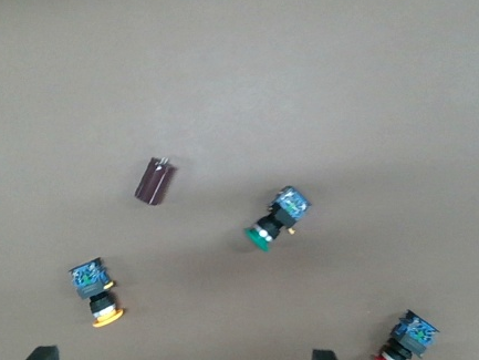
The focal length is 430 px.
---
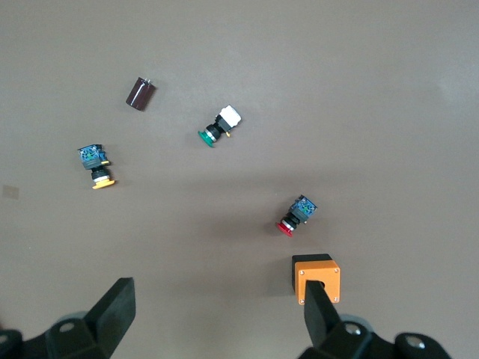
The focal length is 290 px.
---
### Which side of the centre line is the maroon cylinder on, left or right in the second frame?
Left.

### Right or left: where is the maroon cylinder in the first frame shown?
Left.

